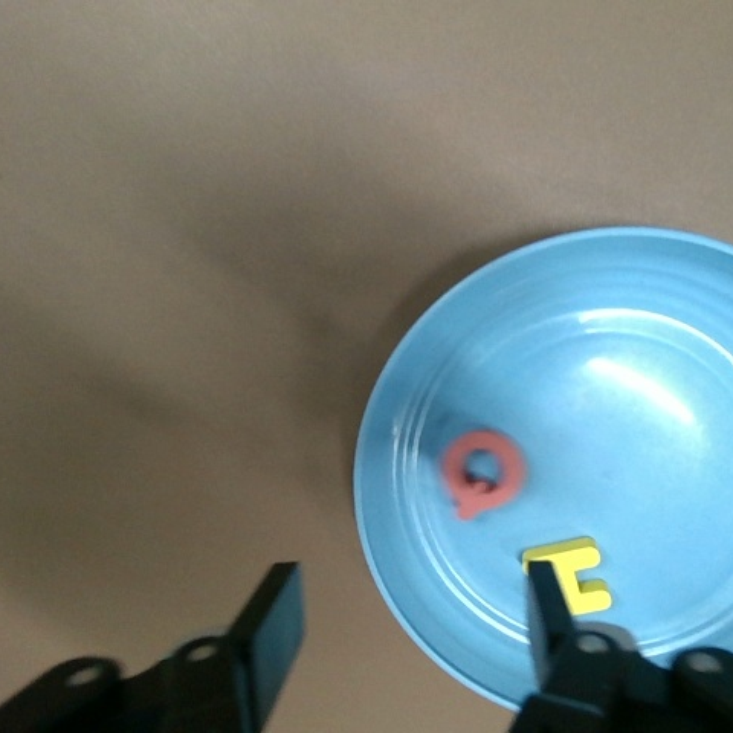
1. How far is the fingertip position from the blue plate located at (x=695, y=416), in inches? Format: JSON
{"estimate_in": 5.2}
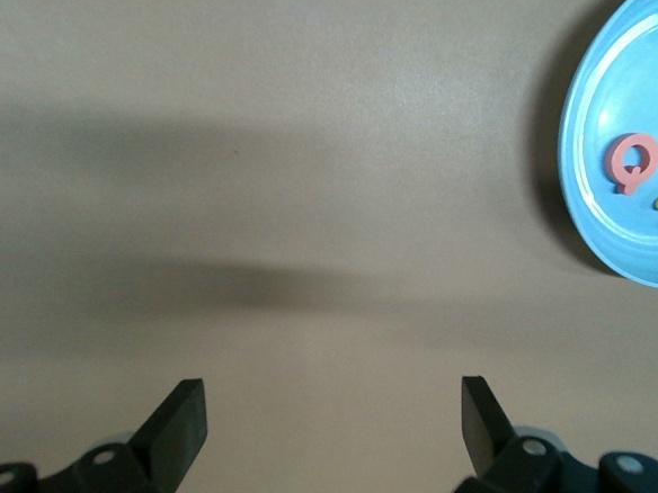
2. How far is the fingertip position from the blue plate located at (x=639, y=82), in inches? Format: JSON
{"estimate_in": 9.9}
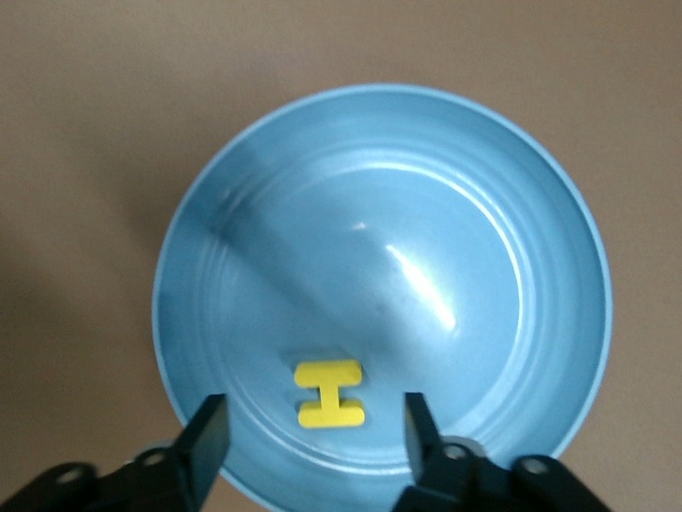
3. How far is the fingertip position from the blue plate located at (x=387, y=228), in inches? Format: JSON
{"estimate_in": 3.3}
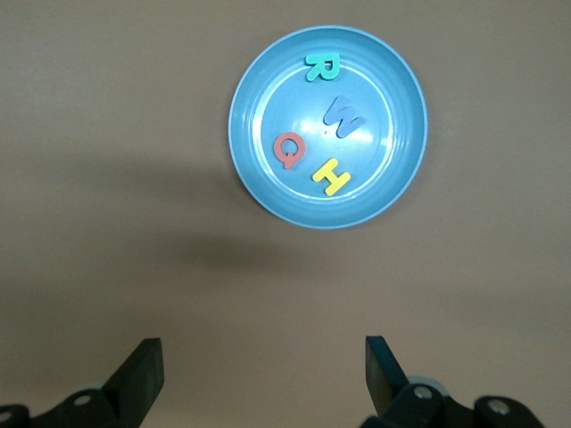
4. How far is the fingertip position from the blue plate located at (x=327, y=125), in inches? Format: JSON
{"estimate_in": 9.9}
